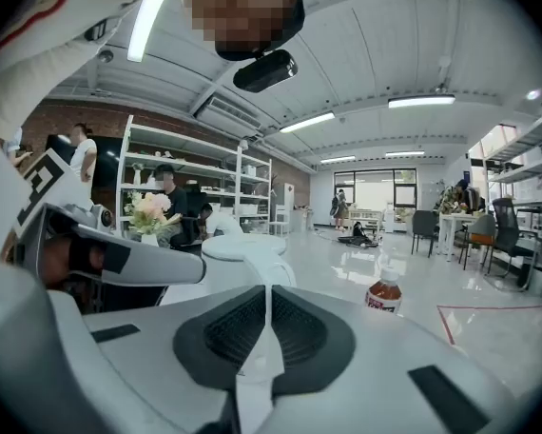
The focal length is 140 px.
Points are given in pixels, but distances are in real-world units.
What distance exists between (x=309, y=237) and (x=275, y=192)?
162.5cm

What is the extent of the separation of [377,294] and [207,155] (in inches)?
131.69

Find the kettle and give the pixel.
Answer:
[244, 256]

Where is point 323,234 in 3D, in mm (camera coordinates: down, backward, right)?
(553, -4347, 1646)

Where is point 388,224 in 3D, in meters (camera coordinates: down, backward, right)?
(0.286, -4.511, 4.350)

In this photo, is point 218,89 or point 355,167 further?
point 355,167

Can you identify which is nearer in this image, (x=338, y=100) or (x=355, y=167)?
(x=338, y=100)

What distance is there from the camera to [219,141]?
3.062 metres

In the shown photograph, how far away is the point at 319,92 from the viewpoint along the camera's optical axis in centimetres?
209.9

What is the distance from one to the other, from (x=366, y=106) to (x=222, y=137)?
3189mm

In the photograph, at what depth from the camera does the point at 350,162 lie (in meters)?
5.255

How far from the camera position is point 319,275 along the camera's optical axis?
1.663 meters

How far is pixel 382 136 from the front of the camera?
3.179 meters

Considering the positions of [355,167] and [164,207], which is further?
[355,167]

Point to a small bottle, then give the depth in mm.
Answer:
(384, 293), 190 mm

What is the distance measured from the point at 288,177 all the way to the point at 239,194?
9.989ft

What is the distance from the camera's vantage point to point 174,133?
1796 millimetres

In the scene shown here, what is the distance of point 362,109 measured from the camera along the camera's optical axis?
83.18 inches

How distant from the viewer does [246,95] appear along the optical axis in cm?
225.8
